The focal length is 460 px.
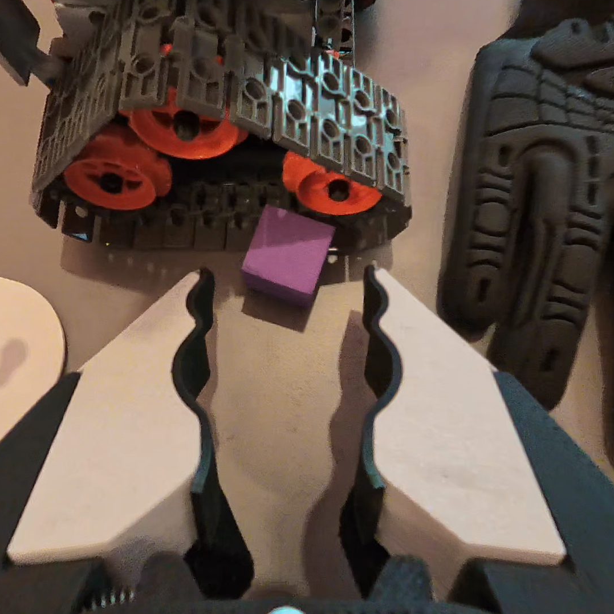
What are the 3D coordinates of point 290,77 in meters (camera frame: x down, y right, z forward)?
(-0.062, -0.005, 0.127)

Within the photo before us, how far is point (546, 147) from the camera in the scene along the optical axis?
0.554 ft

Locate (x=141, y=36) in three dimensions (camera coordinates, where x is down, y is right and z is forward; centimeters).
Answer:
(-6.6, -4.1, 11.3)

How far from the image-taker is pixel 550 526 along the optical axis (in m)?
0.065

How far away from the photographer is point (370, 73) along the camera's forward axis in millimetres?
208

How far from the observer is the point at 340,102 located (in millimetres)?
137

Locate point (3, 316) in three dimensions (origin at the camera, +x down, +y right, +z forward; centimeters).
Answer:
(0.3, -11.2, 16.5)

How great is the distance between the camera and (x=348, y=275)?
17.9 cm

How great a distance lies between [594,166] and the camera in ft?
0.536

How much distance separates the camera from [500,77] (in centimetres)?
18.2

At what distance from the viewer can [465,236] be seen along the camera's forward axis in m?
0.164

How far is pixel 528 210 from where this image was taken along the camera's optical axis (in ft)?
0.545
